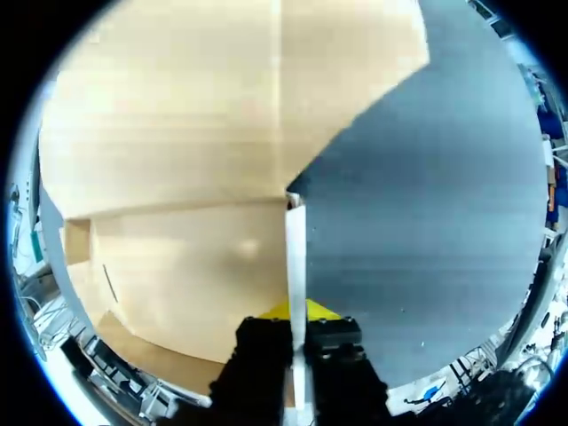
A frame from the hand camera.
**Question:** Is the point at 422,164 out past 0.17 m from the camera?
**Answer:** no

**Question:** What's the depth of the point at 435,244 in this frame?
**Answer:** 9.5 cm from the camera.

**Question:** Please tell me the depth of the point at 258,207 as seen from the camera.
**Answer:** The point at 258,207 sits about 9.1 cm away.

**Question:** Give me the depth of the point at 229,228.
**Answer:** Approximately 9.3 cm.

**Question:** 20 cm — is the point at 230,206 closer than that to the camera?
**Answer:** yes

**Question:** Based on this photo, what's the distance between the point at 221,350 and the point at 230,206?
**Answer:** Just about 11.5 cm.

